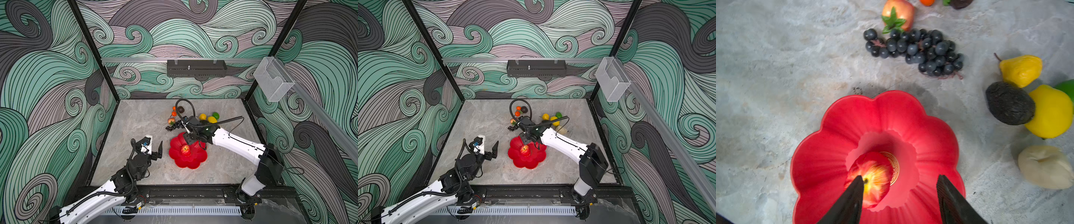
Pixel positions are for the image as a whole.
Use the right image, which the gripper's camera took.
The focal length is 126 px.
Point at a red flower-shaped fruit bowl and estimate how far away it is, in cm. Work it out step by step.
Location: (824, 147)
Edge pixels: (792, 157), (958, 157)
Size in pixels = 958 − 792 = 166 px
Physical size ≈ 24.2 cm
Distance from the camera = focal length × physical size / size in pixels = 126 × 24.2 / 166 = 18.4 cm
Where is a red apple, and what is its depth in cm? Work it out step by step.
Location: (877, 174)
Edge pixels: (852, 164), (887, 192)
Size in pixels = √((887 − 852)² + (192 − 164)²) = 45 px
Physical size ≈ 5.9 cm
Distance from the camera = focal length × physical size / size in pixels = 126 × 5.9 / 45 = 16.5 cm
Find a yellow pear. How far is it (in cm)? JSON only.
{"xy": [1021, 69], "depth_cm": 22.1}
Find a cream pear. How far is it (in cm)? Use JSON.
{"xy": [1045, 166], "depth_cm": 19.7}
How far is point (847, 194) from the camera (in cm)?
7.2
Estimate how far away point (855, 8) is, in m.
0.257
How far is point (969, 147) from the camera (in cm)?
24.7
